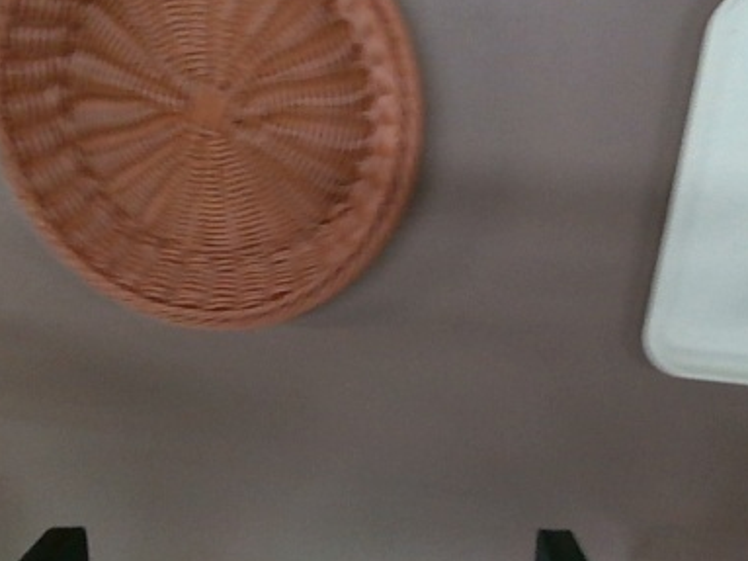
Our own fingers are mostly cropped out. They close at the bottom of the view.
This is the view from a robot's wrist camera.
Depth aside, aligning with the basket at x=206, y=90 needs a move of 102 mm to the left and 133 mm up.
